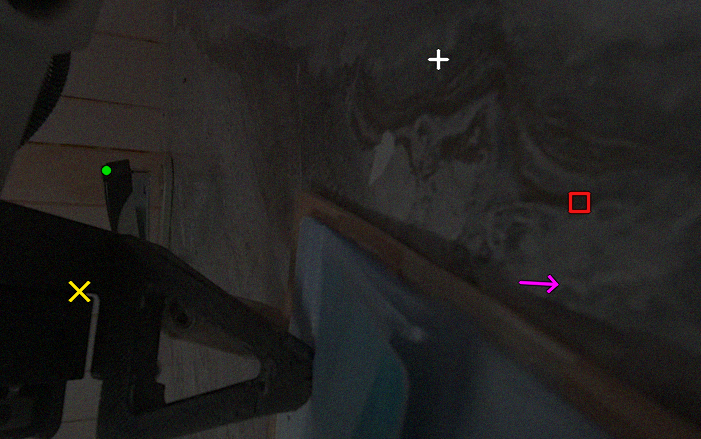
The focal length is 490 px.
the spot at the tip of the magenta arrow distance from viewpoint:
0.072 meters
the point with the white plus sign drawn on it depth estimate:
0.099 meters
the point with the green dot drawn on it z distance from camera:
0.427 meters
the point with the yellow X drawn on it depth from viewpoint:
0.143 meters
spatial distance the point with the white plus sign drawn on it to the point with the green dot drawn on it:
0.404 meters
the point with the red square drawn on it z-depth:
0.070 meters
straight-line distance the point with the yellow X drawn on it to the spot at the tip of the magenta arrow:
0.133 meters
